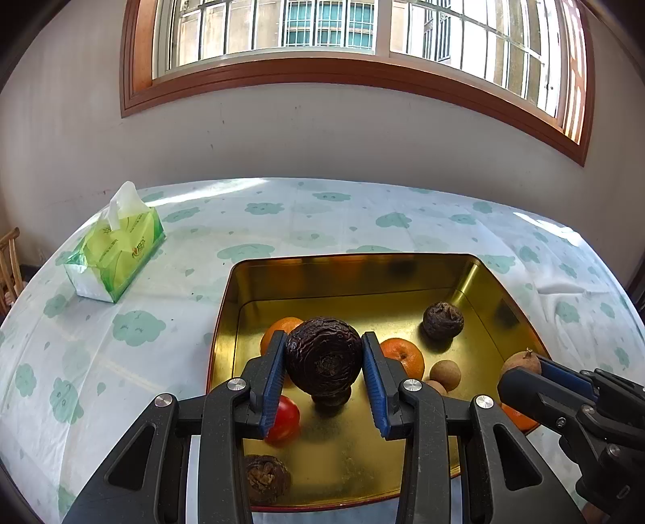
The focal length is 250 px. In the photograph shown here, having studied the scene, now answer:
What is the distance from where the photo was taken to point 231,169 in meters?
0.586

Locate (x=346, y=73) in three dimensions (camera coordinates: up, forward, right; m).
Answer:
(0.449, 0.423, 0.051)

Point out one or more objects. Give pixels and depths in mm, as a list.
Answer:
- gold tin tray (354, 273): 219 mm
- green tissue pack (117, 254): 204 mm
- red tomato (284, 419): 125 mm
- dark wrinkled fruit (324, 359): 102 mm
- cloud-print tablecloth (363, 217): 369 mm

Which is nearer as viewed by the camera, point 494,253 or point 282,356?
point 282,356

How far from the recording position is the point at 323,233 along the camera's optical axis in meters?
0.327

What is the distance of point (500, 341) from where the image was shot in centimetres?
18.4

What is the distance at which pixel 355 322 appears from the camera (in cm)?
21.3

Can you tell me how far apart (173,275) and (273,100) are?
47.3cm

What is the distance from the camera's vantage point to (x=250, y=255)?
0.283 m

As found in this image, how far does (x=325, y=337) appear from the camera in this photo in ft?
0.333

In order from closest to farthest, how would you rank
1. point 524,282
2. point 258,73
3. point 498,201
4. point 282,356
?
1. point 282,356
2. point 524,282
3. point 258,73
4. point 498,201

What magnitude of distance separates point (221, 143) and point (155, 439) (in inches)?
26.07

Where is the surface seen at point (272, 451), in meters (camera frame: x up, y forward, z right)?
(-0.113, 0.126, -0.033)

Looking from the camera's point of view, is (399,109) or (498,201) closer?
(399,109)

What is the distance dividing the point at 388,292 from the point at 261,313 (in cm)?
12.3

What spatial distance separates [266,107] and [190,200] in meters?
0.295

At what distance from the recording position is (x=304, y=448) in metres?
0.130

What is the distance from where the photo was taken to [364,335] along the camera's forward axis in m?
0.115
